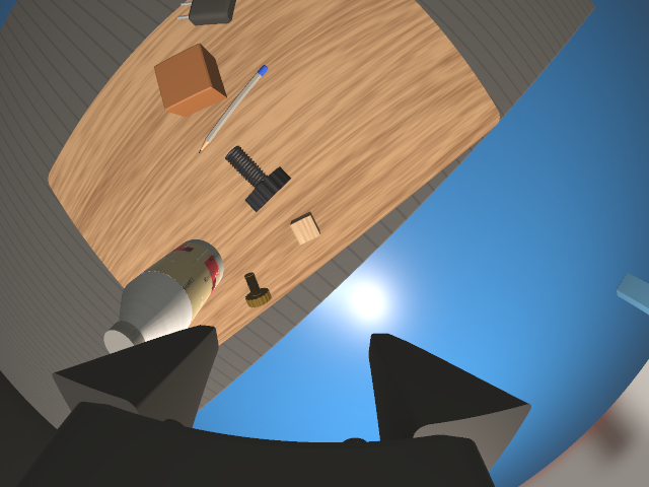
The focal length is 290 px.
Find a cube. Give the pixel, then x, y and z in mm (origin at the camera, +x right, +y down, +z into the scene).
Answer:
[304,228], at (-20, -15, 290)

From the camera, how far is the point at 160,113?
0.27 metres

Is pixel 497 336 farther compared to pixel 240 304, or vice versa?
pixel 497 336

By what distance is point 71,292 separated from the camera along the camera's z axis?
1.069 feet

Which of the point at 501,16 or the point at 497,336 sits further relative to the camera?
the point at 497,336

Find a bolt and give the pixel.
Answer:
[257,178]

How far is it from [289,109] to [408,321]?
123.5 cm

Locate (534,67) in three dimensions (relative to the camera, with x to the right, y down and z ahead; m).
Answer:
(0.281, -0.235, 0.264)

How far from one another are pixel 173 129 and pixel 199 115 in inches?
1.34

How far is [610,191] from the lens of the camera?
1.17 m

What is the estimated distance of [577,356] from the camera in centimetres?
152.8

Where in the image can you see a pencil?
(233,106)

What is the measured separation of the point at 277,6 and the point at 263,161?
0.18 meters

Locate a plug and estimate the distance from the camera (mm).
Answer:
[209, 11], 218 mm

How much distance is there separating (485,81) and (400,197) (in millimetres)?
183

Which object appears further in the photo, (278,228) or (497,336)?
(497,336)

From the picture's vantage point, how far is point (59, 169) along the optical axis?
0.900 ft

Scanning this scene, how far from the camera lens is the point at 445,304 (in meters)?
1.30

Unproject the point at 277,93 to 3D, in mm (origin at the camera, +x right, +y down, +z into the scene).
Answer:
(-49, -156, 272)

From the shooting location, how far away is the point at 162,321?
0.624ft

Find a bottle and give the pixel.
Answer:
(166, 295)

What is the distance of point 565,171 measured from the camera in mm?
1134
